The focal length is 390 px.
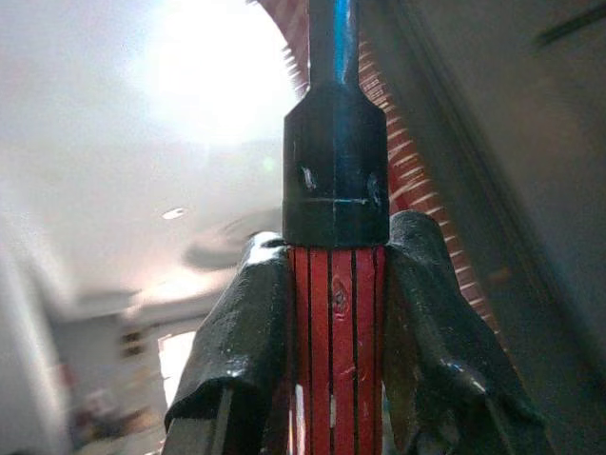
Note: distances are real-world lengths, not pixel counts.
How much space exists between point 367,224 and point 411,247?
10mm

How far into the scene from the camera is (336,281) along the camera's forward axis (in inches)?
3.01

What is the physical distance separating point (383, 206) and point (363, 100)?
0.070 ft

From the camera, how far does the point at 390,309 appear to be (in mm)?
74

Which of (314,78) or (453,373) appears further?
(314,78)

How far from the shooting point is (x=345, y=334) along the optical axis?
77 millimetres

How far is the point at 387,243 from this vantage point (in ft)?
0.260

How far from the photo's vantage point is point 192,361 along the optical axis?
0.060 metres

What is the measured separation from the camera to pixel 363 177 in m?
0.076

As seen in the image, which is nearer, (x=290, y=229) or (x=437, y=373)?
(x=437, y=373)

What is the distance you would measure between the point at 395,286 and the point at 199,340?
36mm

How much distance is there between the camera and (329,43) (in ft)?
0.252

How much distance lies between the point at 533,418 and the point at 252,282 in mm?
48

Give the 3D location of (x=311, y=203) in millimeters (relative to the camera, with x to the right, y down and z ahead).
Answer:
(2, -5, 76)

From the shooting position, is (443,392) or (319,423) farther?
(319,423)

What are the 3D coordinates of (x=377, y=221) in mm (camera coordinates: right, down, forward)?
(15, -1, 77)

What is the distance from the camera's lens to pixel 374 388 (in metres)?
0.077

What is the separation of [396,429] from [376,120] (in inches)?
2.29

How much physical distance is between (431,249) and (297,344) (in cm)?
3.3

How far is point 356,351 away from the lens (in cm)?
7.7

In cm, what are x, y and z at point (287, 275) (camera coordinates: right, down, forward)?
(-0.3, 0.9, 7.5)
